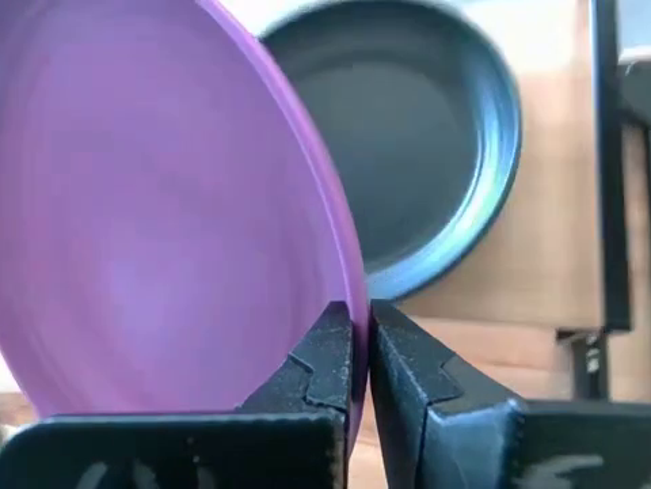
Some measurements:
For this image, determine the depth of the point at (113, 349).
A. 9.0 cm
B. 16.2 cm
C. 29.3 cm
B

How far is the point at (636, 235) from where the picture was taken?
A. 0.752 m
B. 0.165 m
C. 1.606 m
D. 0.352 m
D

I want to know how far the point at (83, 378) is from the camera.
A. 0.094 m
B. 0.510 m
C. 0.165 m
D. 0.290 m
C

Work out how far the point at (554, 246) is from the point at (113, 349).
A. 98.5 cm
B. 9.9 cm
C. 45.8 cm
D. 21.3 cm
D

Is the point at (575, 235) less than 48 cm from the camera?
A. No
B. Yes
B

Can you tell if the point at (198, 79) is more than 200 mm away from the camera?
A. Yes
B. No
B

